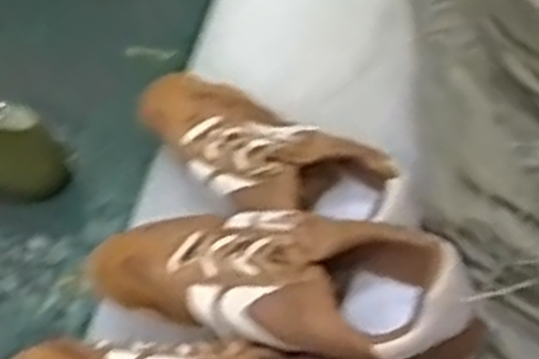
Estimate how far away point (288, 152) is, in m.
0.67
